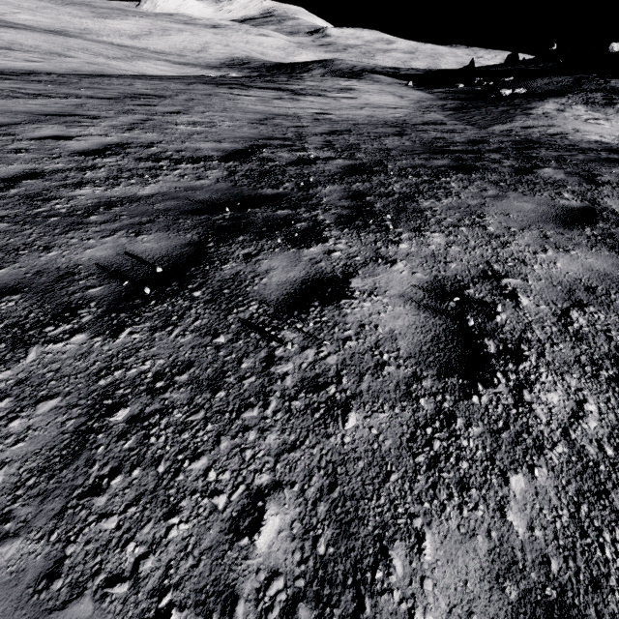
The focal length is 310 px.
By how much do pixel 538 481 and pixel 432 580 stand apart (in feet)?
2.14

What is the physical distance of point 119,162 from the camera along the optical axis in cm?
457

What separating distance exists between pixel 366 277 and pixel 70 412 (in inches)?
78.6

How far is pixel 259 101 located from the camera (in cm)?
1180

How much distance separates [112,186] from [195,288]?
268 cm

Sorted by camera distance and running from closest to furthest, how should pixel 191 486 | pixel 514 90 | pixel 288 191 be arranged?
pixel 191 486, pixel 288 191, pixel 514 90

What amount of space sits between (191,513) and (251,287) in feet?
4.73

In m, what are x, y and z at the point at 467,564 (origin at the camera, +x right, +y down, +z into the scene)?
(0.56, 0.90, 1.10)

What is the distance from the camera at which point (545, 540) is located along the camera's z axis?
1168mm

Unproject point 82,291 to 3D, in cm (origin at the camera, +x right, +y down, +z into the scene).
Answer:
(-158, -12, 216)

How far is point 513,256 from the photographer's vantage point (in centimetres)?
289

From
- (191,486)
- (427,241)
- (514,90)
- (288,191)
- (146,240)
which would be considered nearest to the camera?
(191,486)

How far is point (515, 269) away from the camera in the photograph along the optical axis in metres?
2.71

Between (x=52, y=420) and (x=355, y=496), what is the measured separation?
1403 mm

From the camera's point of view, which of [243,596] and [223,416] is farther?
[223,416]

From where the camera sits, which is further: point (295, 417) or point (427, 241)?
point (427, 241)

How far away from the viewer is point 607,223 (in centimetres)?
380

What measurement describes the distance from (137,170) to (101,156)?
88cm

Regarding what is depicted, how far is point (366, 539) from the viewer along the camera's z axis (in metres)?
1.14

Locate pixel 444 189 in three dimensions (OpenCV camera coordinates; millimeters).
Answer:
(1967, -1755, 4512)

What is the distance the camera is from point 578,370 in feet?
6.06

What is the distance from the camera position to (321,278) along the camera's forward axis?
2404 mm

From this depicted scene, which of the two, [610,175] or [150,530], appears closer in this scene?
[150,530]
